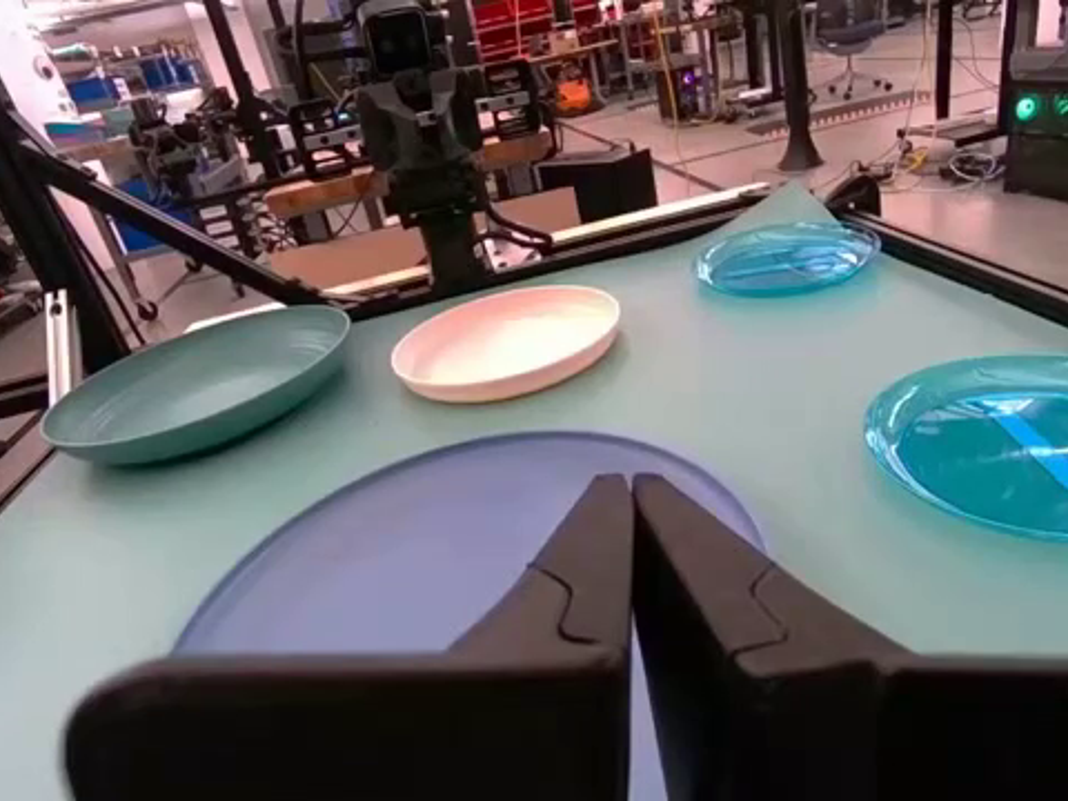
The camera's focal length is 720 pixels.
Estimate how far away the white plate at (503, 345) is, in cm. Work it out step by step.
Real size ~ 18.1 cm
Edges: (396, 372), (618, 317)
Size in pixels = sqrt((618 - 396)**2 + (372 - 317)**2) = 229 px
Depth = focal length * real size / size in pixels = 720 * 18.1 / 229 = 56.9 cm
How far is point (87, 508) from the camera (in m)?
0.499
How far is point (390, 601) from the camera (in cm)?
33.7
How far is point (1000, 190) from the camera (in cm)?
342.8
